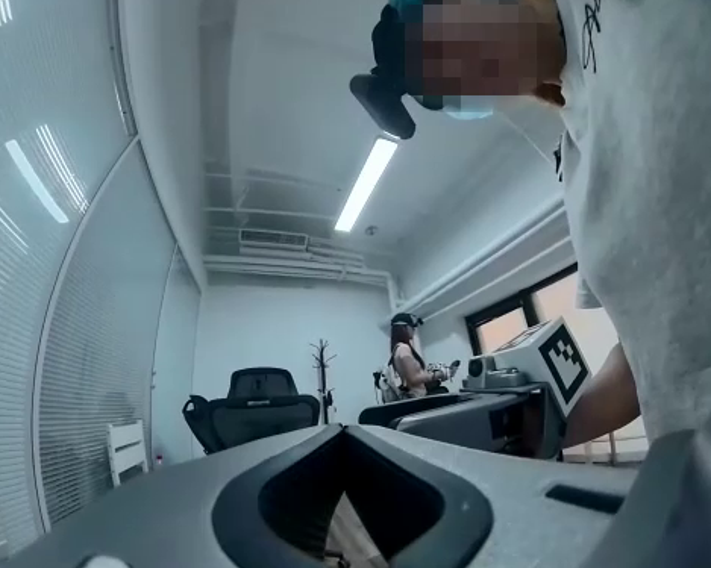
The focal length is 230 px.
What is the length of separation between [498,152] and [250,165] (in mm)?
2990

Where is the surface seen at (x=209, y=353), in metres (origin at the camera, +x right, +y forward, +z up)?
(-1.967, 2.645, -0.907)

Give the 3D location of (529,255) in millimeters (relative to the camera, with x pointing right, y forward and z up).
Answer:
(1727, 1970, 323)

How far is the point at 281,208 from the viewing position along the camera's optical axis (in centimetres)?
317.7

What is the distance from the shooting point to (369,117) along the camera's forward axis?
2171mm

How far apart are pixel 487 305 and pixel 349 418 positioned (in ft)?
8.18

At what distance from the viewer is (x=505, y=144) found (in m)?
2.31

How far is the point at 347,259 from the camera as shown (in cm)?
382.7

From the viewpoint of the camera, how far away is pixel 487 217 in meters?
2.53

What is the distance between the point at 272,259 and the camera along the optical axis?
10.683ft

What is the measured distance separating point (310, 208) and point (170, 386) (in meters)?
2.83

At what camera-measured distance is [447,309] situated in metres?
3.15

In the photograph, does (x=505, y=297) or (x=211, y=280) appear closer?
(x=505, y=297)

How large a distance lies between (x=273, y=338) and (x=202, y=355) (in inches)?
40.18

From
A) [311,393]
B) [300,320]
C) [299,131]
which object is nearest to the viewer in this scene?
[299,131]

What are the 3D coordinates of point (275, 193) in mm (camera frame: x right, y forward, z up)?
(-1076, 2929, 1254)

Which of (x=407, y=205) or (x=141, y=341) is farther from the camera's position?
(x=407, y=205)

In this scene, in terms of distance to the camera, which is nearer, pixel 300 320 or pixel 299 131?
pixel 299 131

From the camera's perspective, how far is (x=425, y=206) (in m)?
3.31

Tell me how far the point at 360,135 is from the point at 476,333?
2.89 metres

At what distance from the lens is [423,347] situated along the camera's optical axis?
364.9 cm

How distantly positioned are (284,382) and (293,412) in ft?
0.51

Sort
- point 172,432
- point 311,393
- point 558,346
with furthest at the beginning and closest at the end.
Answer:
1. point 311,393
2. point 172,432
3. point 558,346
